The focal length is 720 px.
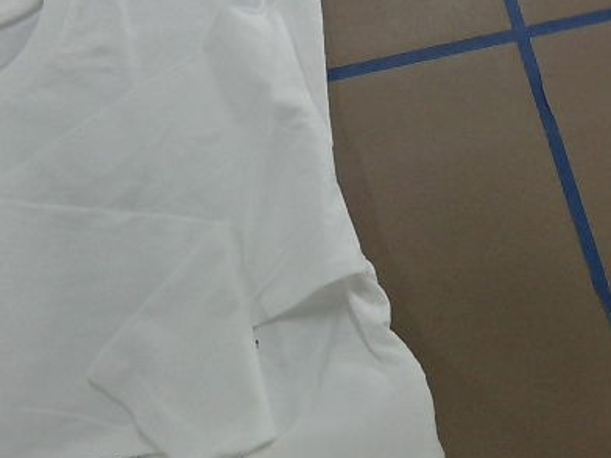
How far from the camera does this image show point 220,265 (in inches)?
19.22

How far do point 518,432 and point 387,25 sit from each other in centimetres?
29.8

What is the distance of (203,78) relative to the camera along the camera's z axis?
1.727 ft

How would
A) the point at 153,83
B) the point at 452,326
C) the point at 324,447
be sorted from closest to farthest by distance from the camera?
the point at 324,447 → the point at 452,326 → the point at 153,83

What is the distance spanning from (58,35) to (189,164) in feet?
0.495

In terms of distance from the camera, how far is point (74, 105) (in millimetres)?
533

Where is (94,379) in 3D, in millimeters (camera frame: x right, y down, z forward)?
(-133, 95, 477)

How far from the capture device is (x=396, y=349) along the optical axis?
446mm

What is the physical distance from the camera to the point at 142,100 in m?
0.528

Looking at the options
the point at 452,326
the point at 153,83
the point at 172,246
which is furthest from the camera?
the point at 153,83

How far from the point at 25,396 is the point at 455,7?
0.397 m

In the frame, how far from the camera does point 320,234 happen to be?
48.3 centimetres

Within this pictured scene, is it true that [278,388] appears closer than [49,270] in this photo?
Yes

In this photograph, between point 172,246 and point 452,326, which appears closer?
point 452,326

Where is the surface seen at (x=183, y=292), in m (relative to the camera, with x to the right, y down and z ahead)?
(-0.080, 0.041, 0.486)

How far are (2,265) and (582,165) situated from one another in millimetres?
396

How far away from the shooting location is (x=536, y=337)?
45.2 cm

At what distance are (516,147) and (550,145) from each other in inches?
0.94

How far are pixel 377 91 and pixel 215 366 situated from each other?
0.721 ft

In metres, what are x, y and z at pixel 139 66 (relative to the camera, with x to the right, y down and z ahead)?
(-0.121, -0.119, 0.537)

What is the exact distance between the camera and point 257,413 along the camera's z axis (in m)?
0.459

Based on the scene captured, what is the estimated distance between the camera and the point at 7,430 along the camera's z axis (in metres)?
0.473

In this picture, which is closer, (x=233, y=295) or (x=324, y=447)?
(x=324, y=447)
